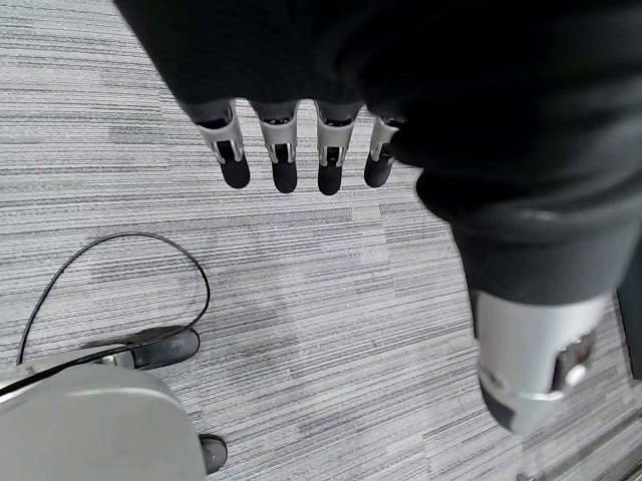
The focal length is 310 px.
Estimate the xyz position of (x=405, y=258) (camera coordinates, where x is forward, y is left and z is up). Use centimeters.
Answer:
(79.8, -19.9, 0.3)

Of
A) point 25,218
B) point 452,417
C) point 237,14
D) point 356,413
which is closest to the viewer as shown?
point 237,14

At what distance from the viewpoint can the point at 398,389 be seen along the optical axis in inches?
29.40

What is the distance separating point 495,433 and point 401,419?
1.031 feet

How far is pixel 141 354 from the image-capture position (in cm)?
52.2

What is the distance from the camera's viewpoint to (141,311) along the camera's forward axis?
56.4 cm

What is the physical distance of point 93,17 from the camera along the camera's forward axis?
23.04 inches

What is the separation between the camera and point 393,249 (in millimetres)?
787

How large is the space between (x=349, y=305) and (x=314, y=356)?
13.7 centimetres

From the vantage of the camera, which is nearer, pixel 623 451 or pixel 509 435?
pixel 509 435

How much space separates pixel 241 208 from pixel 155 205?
6.05 inches

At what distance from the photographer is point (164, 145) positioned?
1.991ft

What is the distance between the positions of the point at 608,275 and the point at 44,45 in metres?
0.834

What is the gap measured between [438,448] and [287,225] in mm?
651

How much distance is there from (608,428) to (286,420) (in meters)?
1.150

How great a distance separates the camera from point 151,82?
2.005 ft

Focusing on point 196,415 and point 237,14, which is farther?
point 196,415

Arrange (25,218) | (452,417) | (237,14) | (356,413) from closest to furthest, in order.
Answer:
(237,14) < (25,218) < (356,413) < (452,417)

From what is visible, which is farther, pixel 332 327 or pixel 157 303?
pixel 332 327

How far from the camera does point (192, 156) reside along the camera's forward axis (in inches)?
24.56

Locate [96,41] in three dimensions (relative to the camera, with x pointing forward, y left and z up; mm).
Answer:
(583, 428, 405)

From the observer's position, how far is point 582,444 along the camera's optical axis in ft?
3.271

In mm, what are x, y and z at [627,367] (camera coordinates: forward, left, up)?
(1148, -1097, -395)
